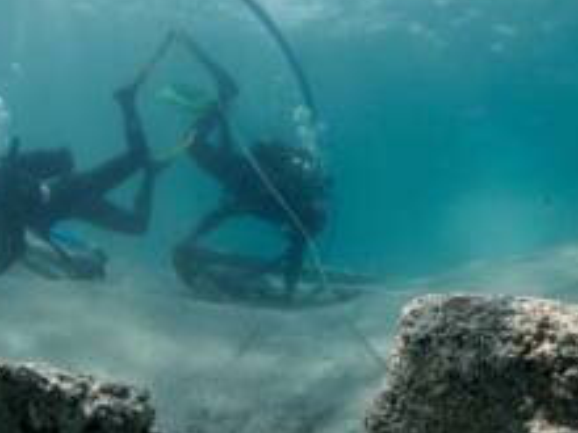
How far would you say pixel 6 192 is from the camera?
425 inches

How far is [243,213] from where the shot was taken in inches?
459

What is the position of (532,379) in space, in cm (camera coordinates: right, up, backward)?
(61, -41, -230)

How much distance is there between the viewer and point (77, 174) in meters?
11.4

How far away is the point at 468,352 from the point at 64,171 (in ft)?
31.8

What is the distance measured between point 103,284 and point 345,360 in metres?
4.25

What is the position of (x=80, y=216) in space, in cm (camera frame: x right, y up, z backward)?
(-288, 0, -1162)

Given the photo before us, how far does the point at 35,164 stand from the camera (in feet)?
36.0

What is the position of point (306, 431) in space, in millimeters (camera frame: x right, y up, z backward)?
(103, -1532, -6297)

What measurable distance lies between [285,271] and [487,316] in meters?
9.60

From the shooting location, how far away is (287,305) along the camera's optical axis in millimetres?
10988

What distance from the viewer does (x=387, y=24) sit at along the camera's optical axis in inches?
1428

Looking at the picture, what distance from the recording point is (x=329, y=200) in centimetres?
1275

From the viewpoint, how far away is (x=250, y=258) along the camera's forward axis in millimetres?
12298

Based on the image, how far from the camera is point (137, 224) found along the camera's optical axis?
40.3 feet
